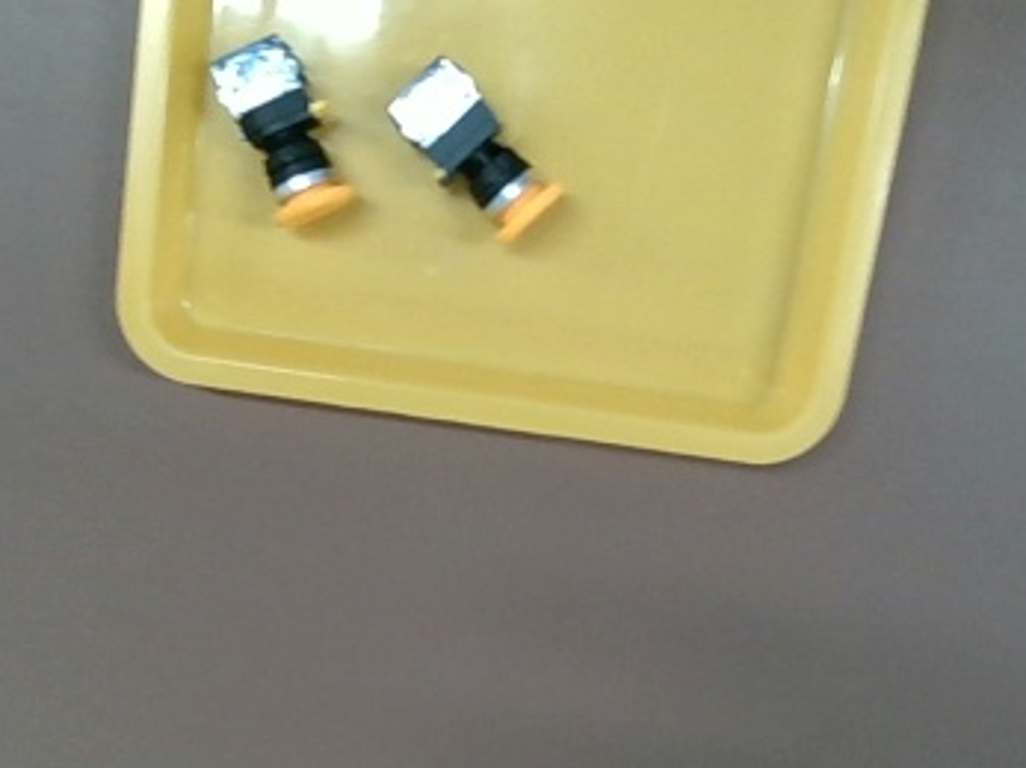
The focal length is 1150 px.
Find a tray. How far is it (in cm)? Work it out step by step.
Pixel: (684, 4)
Edge pixels: (137, 57), (892, 165)
Apparent span = √((892 − 137)² + (165 − 57)²) = 763 px
Actual span ≈ 33.9 cm
Distance from the camera = focal length × actual span / apparent span = 1150 × 33.9 / 763 = 51.1 cm
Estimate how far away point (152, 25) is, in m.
0.498
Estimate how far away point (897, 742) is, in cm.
58.3
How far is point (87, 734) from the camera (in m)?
0.587
